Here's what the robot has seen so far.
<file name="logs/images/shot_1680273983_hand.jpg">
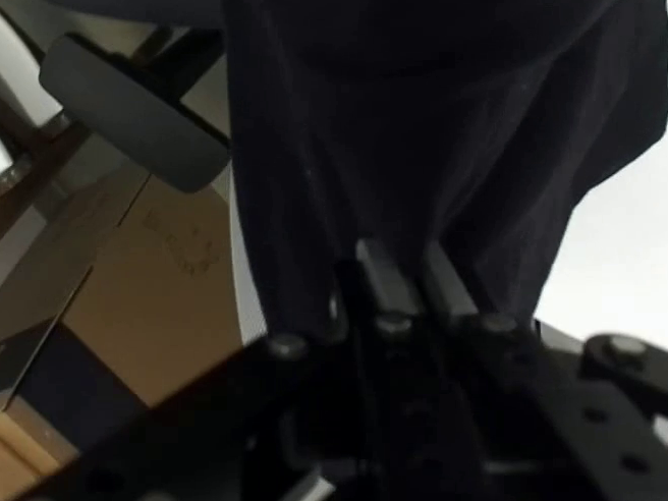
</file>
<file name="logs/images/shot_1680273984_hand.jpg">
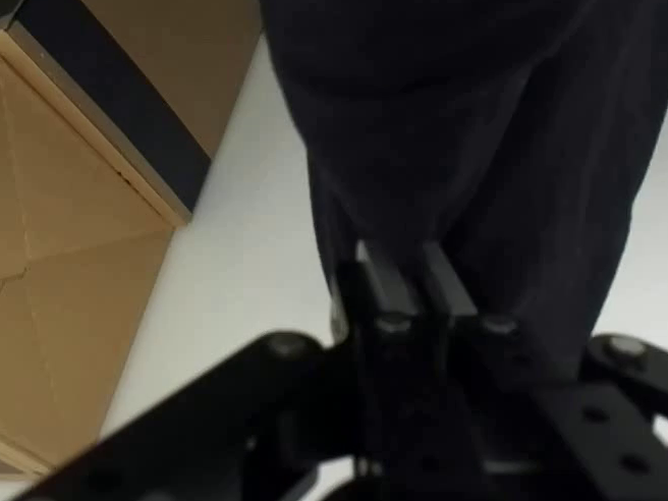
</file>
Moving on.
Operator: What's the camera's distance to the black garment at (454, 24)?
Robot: approximately 136 millimeters
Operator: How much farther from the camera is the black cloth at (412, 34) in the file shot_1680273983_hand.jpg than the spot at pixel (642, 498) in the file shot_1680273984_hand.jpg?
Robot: 50 millimeters
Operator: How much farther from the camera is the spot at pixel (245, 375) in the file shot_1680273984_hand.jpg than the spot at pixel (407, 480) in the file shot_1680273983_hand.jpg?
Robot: 24 millimeters
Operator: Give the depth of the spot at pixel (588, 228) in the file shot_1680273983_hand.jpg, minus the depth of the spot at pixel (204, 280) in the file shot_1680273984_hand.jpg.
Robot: -742 millimeters
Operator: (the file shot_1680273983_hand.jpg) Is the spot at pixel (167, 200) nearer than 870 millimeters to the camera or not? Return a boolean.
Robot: false
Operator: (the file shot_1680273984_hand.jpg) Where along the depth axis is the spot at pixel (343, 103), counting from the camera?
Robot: approximately 149 millimeters
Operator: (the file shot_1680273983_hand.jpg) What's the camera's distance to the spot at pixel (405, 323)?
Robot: approximately 131 millimeters
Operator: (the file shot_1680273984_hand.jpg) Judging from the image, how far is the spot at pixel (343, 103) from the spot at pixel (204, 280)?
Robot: approximately 1336 millimeters
